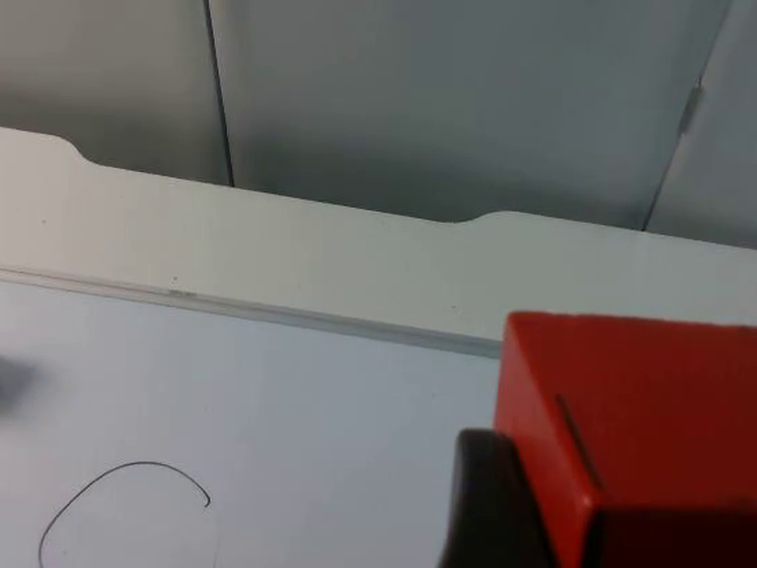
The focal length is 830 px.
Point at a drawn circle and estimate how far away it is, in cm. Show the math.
Location: (122, 507)
Edge pixels: (58, 514), (213, 514)
Apparent size = 213 - 58 = 155 px
Physical size ~ 9.7 cm
Depth = focal length * physical size / apparent size = 830 * 9.7 / 155 = 51.9 cm
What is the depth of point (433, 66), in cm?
69.2
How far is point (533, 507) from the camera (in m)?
0.093
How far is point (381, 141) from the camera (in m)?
0.763
